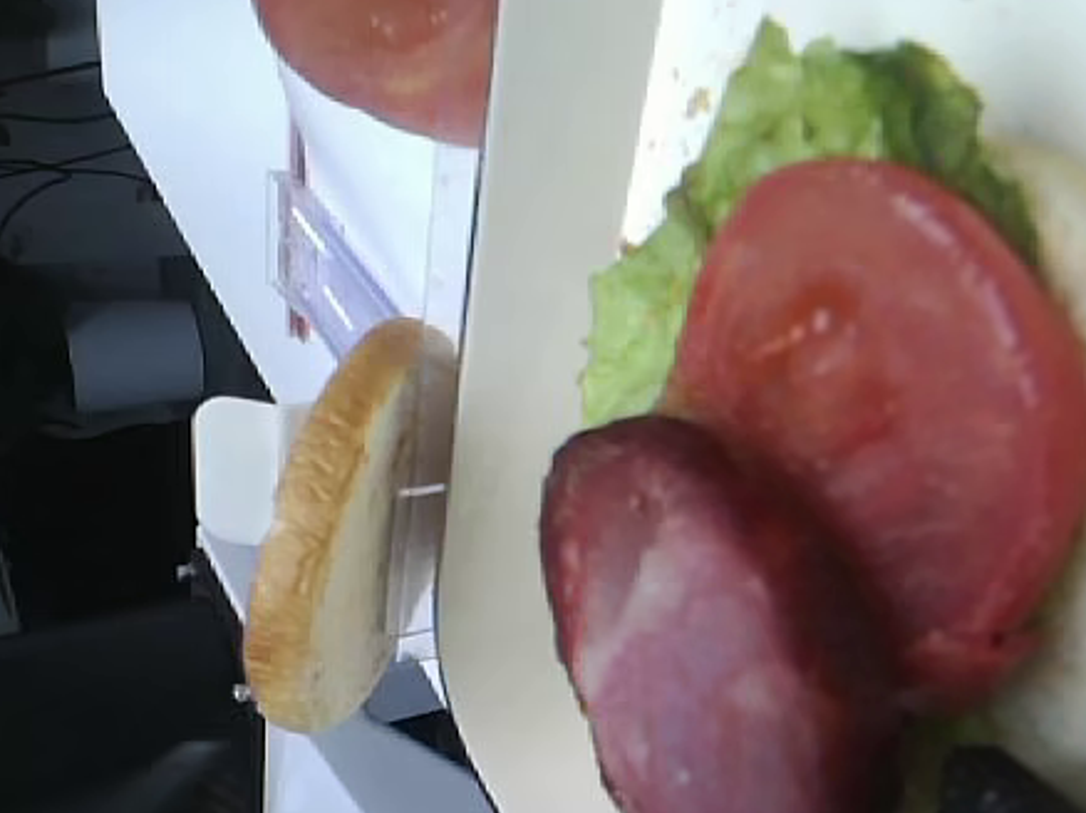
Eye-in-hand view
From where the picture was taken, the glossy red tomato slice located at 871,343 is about 11.9 cm away.
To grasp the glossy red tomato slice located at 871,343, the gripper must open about 3.1 cm.
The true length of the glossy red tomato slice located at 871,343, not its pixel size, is 4.9 cm.
